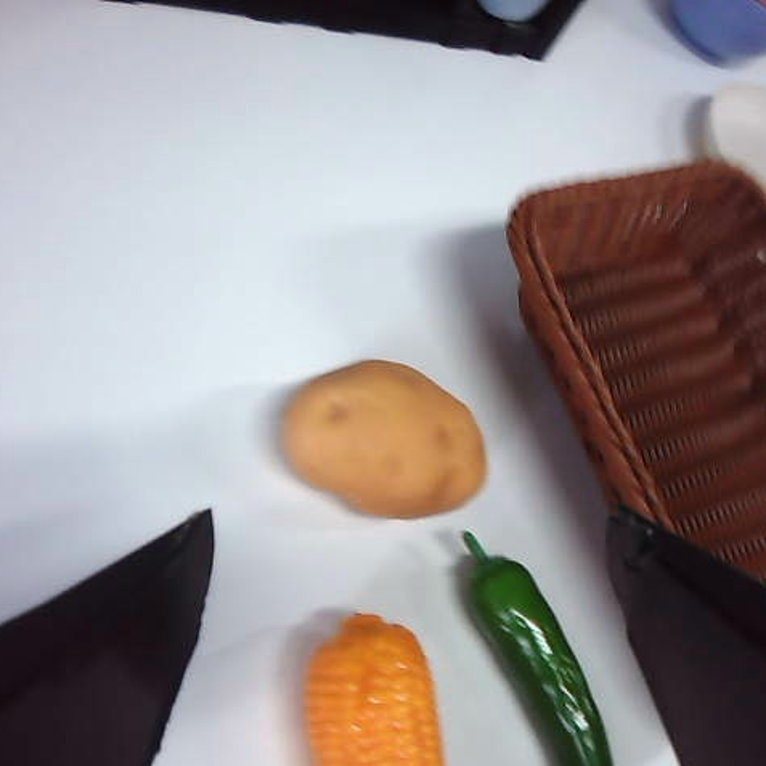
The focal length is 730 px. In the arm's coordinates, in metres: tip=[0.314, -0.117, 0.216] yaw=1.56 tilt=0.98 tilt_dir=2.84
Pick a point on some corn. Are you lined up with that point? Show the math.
Corn: pixel (371, 707)
Spot straight below the gripper: (218, 702)
Gap right in the image: about 0.043 m
Gap up in the image: about -0.008 m
Image right, in the arm's axes = (cos(yaw), sin(yaw)) = (cos(1.56), sin(1.56)) = (0.011, 1.000)
Image up, in the arm's axes = (-sin(yaw), cos(yaw)) = (-1.000, 0.011)
Move = gap right * image right + gap up * image up = 0.043 * (0.011, 1.000) + (-0.008) * (-1.000, 0.011) = (0.008, 0.043) m
Goal = tip + move = (0.314, -0.117) + (0.008, 0.043) = (0.322, -0.074) m
Distance to move = sqrt(0.008^2 + 0.043^2) = 0.044 m
Lined up (within 0.02 m)? 0.044 >= 0.02, so no
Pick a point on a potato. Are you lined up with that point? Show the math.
Potato: pixel (386, 439)
Spot straight below the gripper: (218, 702)
Gap right in the image: about 0.044 m
Gap up in the image: about 0.091 m
Image right, in the arm's axes = (cos(yaw), sin(yaw)) = (cos(1.56), sin(1.56)) = (0.011, 1.000)
Image up, in the arm's axes = (-sin(yaw), cos(yaw)) = (-1.000, 0.011)
Move = gap right * image right + gap up * image up = 0.044 * (0.011, 1.000) + 0.091 * (-1.000, 0.011) = (-0.091, 0.045) m
Goal = tip + move = (0.314, -0.117) + (-0.091, 0.045) = (0.223, -0.072) m
Distance to move = sqrt((-0.091)^2 + 0.045^2) = 0.102 m
Lined up (within 0.02 m)? 0.102 >= 0.02, so no
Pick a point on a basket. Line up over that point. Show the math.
Basket: pixel (689, 355)
Spot straight below the gripper: (218, 702)
Gap right in the image: about 0.246 m
Gap up in the image: about 0.200 m
Image right, in the arm's axes = (cos(yaw), sin(yaw)) = (cos(1.56), sin(1.56)) = (0.011, 1.000)
Image up, in the arm's axes = (-sin(yaw), cos(yaw)) = (-1.000, 0.011)
Move = gap right * image right + gap up * image up = 0.246 * (0.011, 1.000) + 0.200 * (-1.000, 0.011) = (-0.197, 0.248) m
Goal = tip + move = (0.314, -0.117) + (-0.197, 0.248) = (0.117, 0.131) m
Distance to move = sqrt((-0.197)^2 + 0.248^2) = 0.317 m
Lined up before moving (within 0.02 m)? 0.317 >= 0.02, so no
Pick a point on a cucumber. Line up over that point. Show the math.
Cucumber: pixel (537, 651)
Spot straight below the gripper: (218, 702)
Gap right in the image: about 0.125 m
Gap up in the image: about 0.022 m
Image right, in the arm's axes = (cos(yaw), sin(yaw)) = (cos(1.56), sin(1.56)) = (0.011, 1.000)
Image up, in the arm's axes = (-sin(yaw), cos(yaw)) = (-1.000, 0.011)
Move = gap right * image right + gap up * image up = 0.125 * (0.011, 1.000) + 0.022 * (-1.000, 0.011) = (-0.021, 0.125) m
Goal = tip + move = (0.314, -0.117) + (-0.021, 0.125) = (0.293, 0.008) m
Distance to move = sqrt((-0.021)^2 + 0.125^2) = 0.127 m
Lined up before moving (within 0.02 m)? 0.127 >= 0.02, so no
